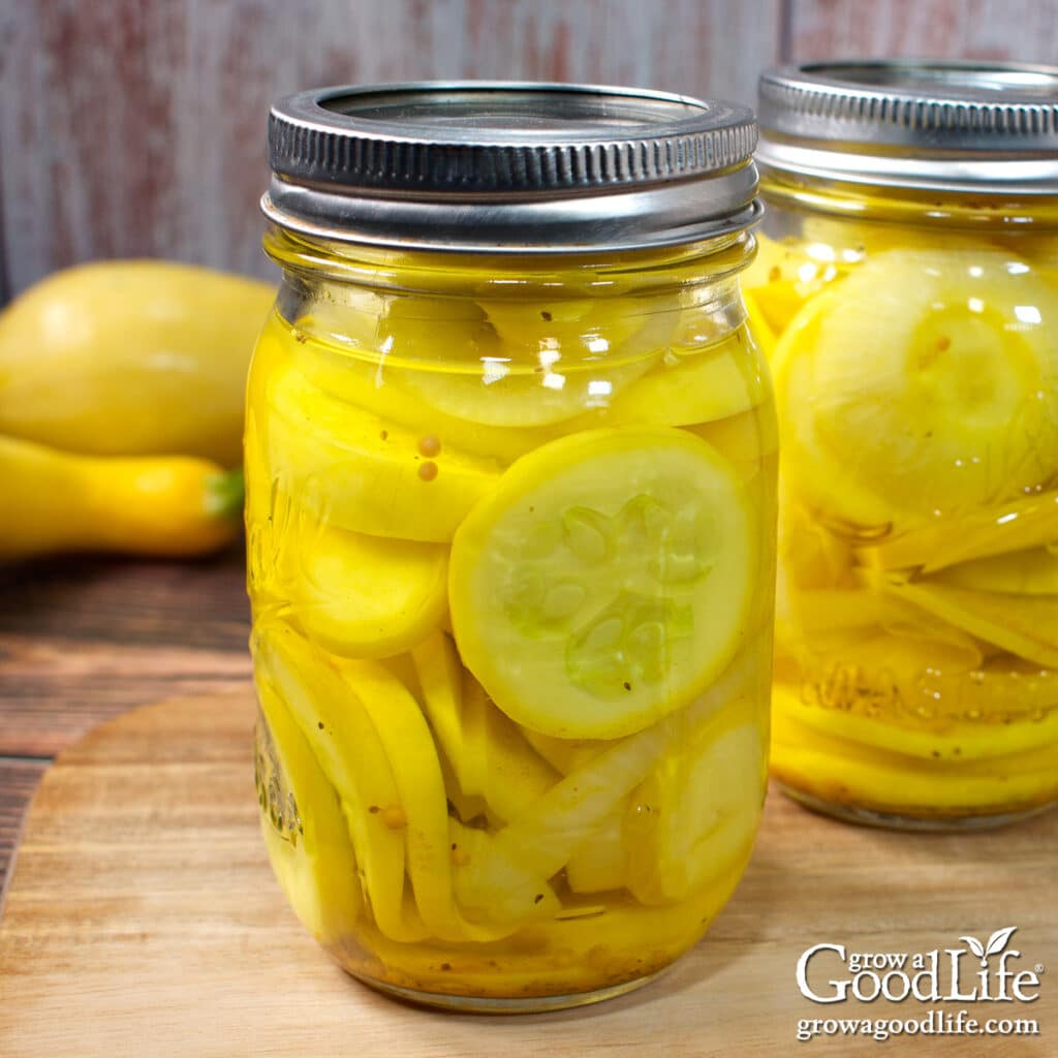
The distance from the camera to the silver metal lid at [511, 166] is 33 cm.
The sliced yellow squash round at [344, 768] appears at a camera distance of 36 cm.
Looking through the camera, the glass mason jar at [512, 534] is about 34 cm away.
